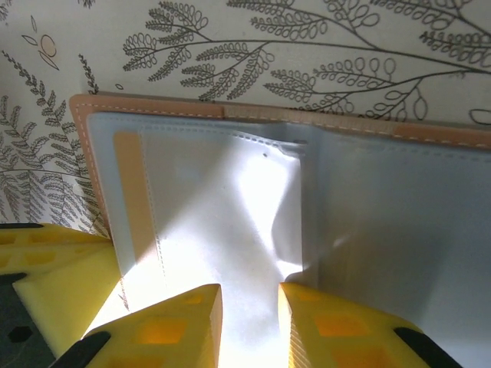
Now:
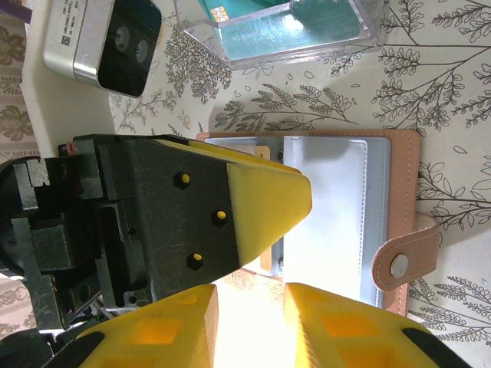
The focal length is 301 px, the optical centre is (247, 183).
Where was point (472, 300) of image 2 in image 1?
out of view
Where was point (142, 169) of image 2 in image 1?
moved
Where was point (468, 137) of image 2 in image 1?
out of view
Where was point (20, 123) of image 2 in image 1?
out of view
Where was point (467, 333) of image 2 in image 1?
out of view
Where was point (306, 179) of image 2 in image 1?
moved
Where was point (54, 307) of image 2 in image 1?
out of view
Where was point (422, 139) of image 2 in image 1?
out of view
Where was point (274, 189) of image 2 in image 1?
moved
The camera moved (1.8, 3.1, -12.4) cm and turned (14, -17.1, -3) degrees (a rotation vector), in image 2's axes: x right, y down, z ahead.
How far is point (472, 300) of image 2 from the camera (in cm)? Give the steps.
In image 1: out of view, so can't triangulate
Depth ≈ 13.7 cm
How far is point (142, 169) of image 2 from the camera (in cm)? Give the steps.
In image 1: it moved, so can't triangulate
Depth ≈ 9.9 cm
